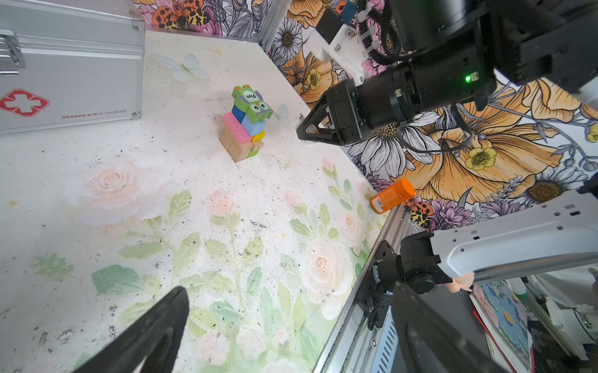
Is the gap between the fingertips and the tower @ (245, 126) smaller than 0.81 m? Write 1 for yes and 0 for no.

1

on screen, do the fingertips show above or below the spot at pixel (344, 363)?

above

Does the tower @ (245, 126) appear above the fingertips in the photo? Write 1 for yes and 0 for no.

1

